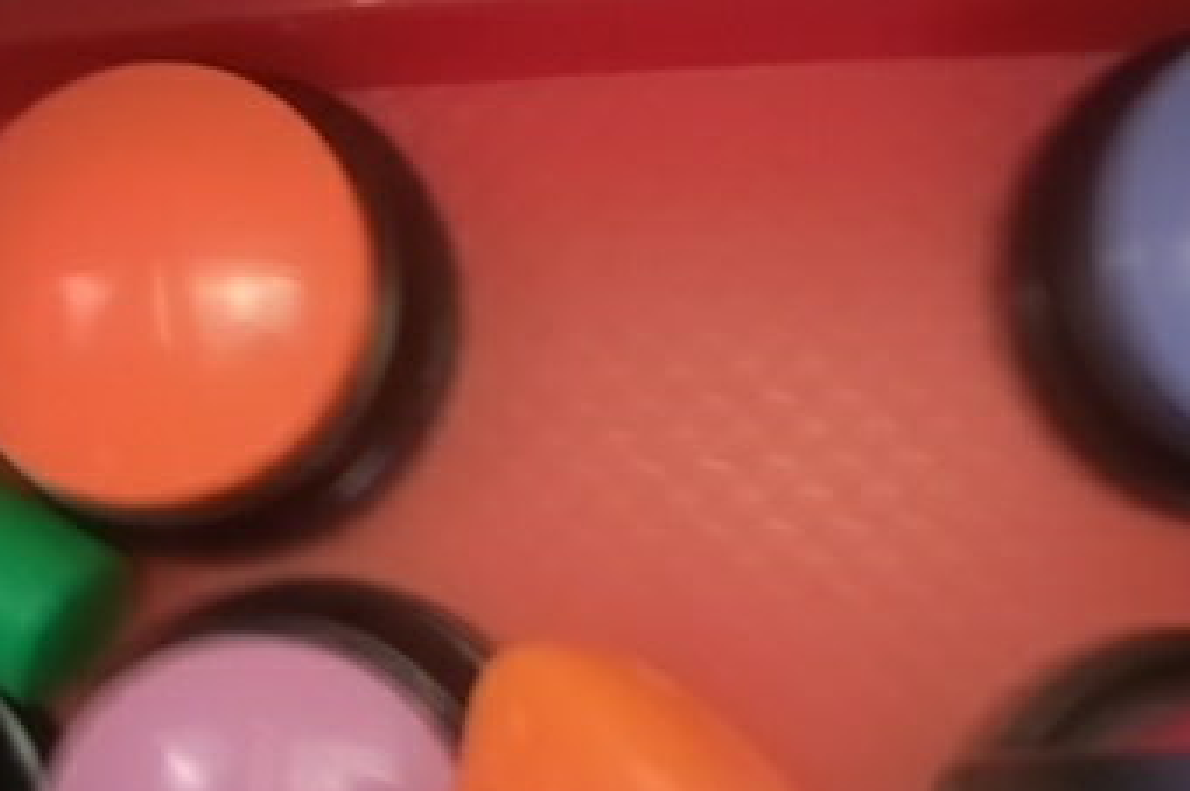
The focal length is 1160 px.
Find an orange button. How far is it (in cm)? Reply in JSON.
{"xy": [162, 288], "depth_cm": 17.2}
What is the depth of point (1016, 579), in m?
0.205
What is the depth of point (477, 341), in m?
0.207
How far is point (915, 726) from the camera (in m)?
0.204
